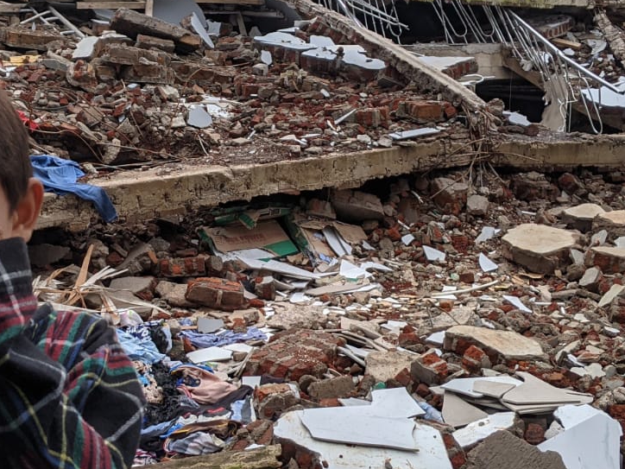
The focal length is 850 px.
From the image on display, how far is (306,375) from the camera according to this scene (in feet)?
13.3

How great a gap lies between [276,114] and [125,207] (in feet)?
7.02

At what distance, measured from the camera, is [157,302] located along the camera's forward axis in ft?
15.9

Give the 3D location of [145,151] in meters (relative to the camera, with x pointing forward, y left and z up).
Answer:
(5.91, 1.18, 0.59)

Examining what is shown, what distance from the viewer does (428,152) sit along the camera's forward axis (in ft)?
22.0

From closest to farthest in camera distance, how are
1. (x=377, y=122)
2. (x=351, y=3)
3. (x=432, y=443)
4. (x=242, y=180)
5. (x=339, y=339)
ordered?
(x=432, y=443), (x=339, y=339), (x=242, y=180), (x=377, y=122), (x=351, y=3)

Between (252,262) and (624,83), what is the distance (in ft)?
20.6

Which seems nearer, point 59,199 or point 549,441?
point 549,441

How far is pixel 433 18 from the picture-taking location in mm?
11398

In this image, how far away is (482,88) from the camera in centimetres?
1088

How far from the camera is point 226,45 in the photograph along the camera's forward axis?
30.0ft

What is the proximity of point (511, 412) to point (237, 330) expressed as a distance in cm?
152

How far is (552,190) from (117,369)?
6.32 m

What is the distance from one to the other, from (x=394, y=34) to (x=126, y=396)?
32.9 ft

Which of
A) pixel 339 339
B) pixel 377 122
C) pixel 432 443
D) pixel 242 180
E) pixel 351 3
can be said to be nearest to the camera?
pixel 432 443

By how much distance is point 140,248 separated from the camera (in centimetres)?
526

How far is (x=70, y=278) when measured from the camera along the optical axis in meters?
4.89

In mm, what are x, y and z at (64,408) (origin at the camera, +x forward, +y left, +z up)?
(1092, 320, -223)

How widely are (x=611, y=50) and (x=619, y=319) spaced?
6.94 metres

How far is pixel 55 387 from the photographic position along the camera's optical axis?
1079 millimetres

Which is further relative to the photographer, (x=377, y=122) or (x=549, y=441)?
(x=377, y=122)

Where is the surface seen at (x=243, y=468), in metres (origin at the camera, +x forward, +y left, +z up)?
(3.12, 0.25, -0.84)

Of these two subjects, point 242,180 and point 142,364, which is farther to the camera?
point 242,180
